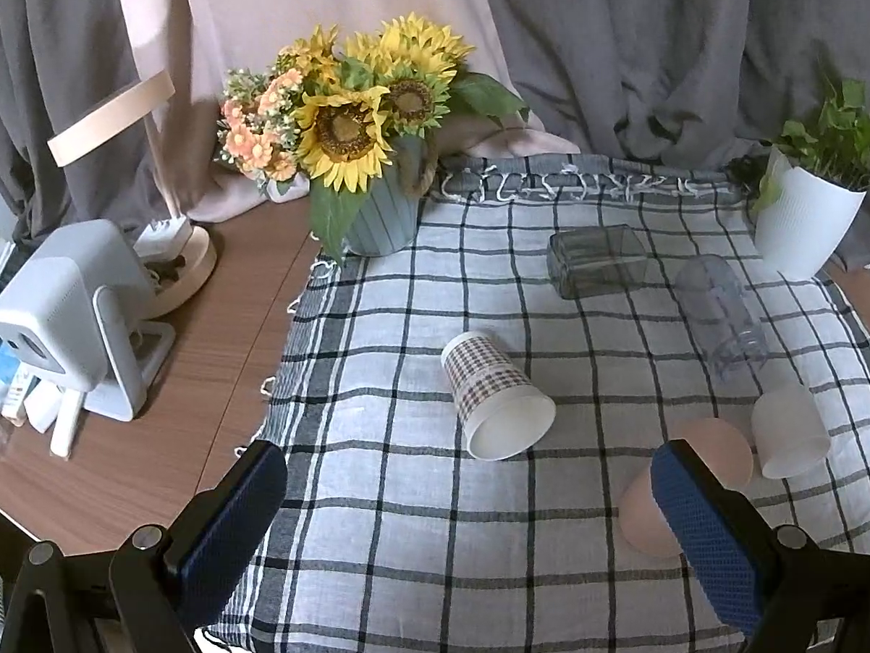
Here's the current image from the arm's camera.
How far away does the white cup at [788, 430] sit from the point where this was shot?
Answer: 277 millimetres
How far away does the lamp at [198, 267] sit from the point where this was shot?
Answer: 510 millimetres
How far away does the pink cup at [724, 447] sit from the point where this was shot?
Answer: 222 millimetres
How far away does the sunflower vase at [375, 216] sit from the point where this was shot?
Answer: 479 millimetres
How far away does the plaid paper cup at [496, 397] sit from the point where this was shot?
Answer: 310 millimetres
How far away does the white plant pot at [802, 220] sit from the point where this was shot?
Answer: 408 millimetres
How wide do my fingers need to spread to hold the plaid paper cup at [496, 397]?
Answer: 60 millimetres
